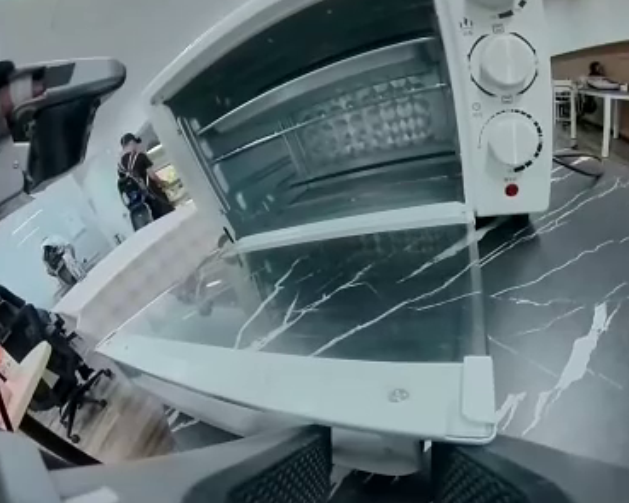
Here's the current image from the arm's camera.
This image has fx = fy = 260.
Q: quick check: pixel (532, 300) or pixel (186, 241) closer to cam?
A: pixel (532, 300)
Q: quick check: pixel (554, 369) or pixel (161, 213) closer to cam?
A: pixel (554, 369)
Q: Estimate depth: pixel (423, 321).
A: 6.7 inches
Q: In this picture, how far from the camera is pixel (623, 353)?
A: 2.9 inches
